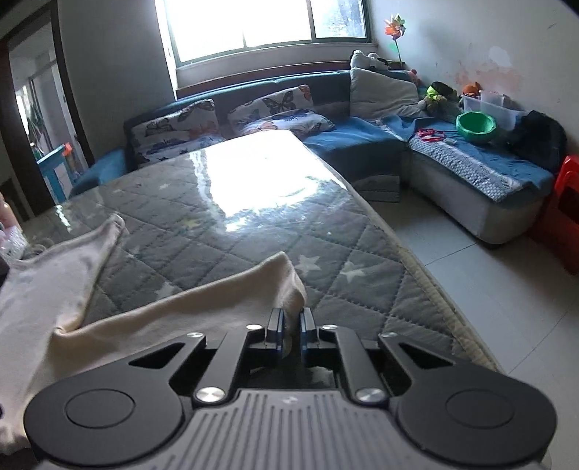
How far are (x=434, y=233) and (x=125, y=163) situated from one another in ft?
6.083

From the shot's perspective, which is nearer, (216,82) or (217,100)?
(217,100)

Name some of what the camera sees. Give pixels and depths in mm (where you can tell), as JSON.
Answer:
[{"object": "blue sofa", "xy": [364, 142], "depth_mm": 1396}, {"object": "shirt", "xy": [44, 289]}, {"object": "red stool", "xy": [569, 215]}, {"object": "green bowl", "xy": [477, 127], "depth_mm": 1240}]

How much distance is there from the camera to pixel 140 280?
237 mm

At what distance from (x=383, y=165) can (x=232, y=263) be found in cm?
142.4

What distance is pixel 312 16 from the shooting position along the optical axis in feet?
7.021

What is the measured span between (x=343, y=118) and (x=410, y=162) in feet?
2.076

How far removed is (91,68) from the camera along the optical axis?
131.5 cm

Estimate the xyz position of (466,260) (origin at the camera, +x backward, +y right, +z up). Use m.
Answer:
(-1.058, 0.813, -0.106)

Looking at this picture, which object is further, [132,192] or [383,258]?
[132,192]

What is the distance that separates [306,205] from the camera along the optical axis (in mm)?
303

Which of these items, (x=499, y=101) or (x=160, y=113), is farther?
(x=160, y=113)

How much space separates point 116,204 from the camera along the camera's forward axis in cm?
41.2

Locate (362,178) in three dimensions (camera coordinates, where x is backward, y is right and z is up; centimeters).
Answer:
(-147.9, 41.2, 32.2)

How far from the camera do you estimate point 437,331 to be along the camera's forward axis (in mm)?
154

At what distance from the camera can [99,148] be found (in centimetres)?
164.0

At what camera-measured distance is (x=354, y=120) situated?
167.4 cm

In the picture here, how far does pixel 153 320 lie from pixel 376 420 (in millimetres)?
175
